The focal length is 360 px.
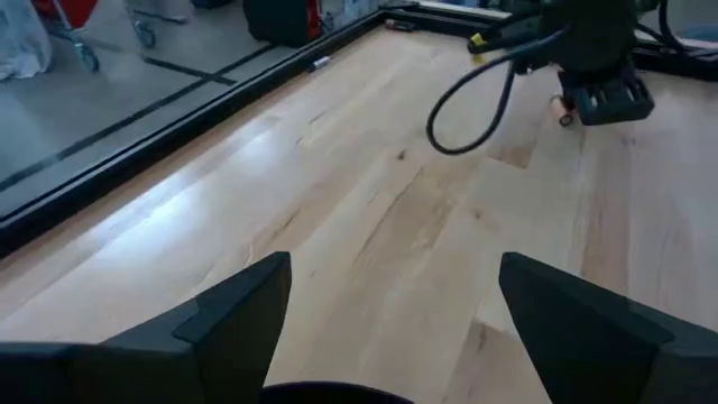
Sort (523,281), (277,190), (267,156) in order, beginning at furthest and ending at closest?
1. (267,156)
2. (277,190)
3. (523,281)

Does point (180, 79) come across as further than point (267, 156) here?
Yes

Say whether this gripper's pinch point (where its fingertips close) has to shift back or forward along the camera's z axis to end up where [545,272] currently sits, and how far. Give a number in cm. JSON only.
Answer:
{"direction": "back", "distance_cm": 2.1}

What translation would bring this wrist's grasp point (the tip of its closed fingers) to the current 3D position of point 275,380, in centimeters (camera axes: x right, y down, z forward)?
(-5.9, 8.1, 9.6)

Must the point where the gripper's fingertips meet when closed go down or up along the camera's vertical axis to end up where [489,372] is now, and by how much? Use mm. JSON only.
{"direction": "down", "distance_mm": 77}

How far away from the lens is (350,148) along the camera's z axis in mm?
373

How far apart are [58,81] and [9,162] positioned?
2.846ft

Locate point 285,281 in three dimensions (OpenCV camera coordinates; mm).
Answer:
(-21, 21, 101)

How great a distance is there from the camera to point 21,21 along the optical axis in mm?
2141

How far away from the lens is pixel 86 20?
2285mm

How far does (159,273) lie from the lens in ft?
0.85

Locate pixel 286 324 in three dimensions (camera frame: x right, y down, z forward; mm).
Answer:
(-48, 76, 231)

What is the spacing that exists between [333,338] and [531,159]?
260 millimetres

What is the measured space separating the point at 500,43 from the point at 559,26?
77mm

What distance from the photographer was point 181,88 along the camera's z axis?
6.971 feet

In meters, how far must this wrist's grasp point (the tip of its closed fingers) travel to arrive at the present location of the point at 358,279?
0.15

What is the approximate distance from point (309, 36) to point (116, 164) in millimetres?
2390

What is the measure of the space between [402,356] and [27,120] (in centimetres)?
247.4

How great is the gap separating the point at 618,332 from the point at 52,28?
10.662 ft

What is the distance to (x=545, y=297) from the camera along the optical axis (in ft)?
0.28

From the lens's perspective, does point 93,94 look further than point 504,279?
Yes

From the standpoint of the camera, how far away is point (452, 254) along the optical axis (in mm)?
272

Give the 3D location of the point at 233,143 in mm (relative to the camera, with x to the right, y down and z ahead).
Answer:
(-134, -65, 381)

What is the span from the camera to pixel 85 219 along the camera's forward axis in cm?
30.0

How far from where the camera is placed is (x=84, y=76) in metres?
2.24

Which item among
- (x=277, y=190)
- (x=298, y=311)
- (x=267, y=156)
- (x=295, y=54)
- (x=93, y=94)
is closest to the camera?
(x=298, y=311)

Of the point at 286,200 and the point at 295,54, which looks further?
the point at 295,54
